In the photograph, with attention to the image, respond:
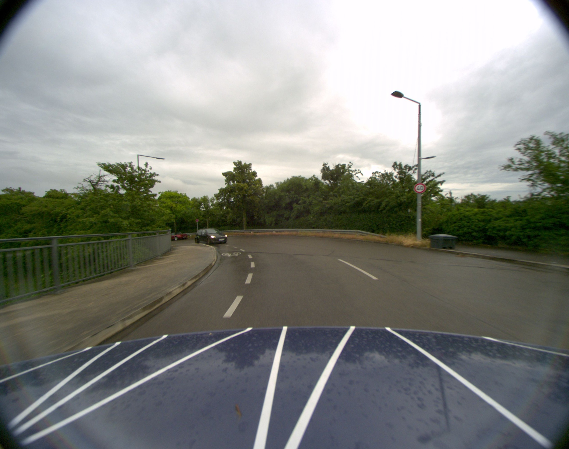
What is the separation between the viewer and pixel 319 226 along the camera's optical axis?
77.7 ft

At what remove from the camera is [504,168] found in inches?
379

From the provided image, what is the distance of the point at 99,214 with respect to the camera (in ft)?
34.7

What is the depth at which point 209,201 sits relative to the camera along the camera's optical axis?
32.0 meters

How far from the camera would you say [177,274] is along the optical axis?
21.1ft

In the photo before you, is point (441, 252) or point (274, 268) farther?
point (441, 252)

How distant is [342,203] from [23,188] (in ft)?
112

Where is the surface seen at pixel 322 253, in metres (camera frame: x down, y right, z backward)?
(1.44, 1.94, -10.60)

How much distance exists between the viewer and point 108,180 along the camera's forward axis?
1427cm

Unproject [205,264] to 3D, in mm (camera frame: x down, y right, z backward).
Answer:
(1506, -3171, -7936)

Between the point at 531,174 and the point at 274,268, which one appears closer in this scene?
the point at 274,268

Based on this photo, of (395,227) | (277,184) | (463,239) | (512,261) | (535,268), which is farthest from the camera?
(277,184)

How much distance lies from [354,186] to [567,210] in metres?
12.7

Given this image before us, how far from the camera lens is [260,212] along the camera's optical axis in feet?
97.7

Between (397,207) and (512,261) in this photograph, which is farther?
(397,207)

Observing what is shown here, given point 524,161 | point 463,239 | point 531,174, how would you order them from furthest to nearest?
point 463,239 > point 524,161 > point 531,174

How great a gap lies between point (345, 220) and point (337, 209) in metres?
1.92

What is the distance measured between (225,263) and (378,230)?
14156 millimetres

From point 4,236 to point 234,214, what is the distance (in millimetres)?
21094

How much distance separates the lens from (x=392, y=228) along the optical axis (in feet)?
50.9

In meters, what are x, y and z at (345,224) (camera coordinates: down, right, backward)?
(-0.22, 6.03, -20.23)

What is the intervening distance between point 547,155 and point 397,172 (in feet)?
27.8

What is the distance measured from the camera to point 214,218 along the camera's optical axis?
1272 inches
